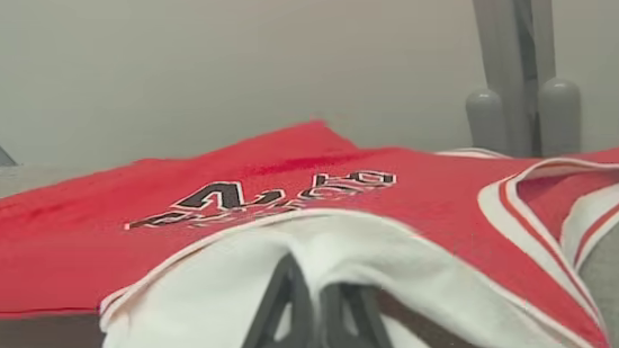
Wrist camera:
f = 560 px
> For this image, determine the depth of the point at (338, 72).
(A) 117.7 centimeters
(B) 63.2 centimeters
(B)
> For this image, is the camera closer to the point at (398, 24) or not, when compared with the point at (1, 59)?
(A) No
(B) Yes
(B)
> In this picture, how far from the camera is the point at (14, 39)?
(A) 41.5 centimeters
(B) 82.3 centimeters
(B)
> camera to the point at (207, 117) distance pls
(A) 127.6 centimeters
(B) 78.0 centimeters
(B)
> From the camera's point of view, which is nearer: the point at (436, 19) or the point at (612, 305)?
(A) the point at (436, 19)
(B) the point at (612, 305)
(B)
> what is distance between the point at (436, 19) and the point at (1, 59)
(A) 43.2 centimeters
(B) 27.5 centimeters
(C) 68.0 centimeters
(C)
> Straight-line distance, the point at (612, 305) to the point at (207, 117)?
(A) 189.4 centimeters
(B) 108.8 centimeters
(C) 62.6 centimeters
(C)
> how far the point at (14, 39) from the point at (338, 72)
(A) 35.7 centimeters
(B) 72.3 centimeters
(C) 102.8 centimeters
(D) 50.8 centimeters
(D)
